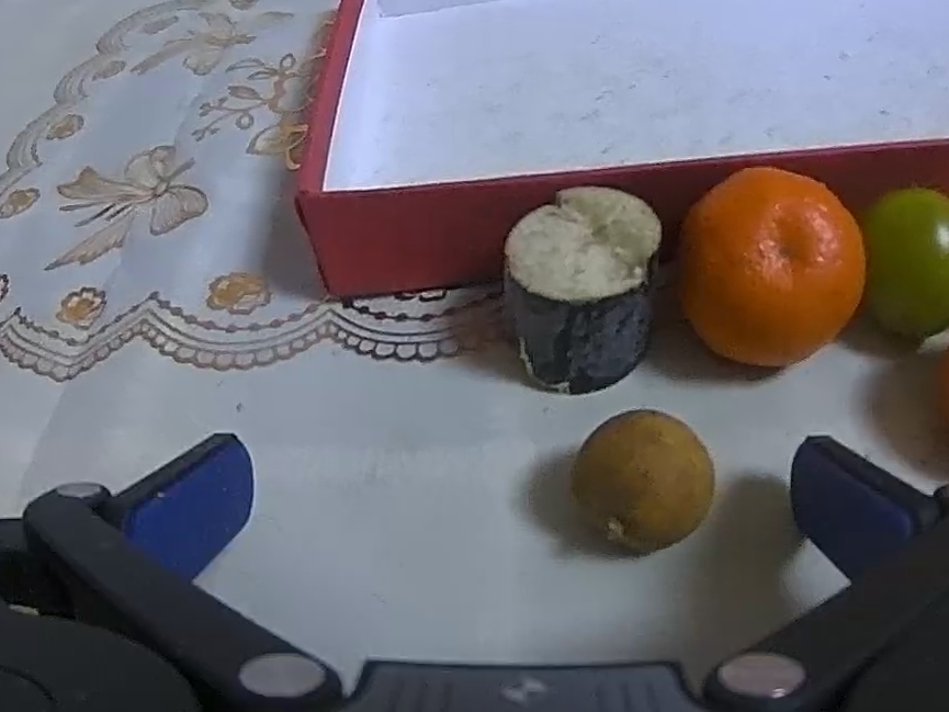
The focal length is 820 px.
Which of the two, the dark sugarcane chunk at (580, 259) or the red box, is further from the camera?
Seen from the camera, of the dark sugarcane chunk at (580, 259) and the red box the further one is the red box.
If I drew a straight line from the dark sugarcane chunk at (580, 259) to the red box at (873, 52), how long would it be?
A straight line from the dark sugarcane chunk at (580, 259) to the red box at (873, 52) would be 18.8 cm long.
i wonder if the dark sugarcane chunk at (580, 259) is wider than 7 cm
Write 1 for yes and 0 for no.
0
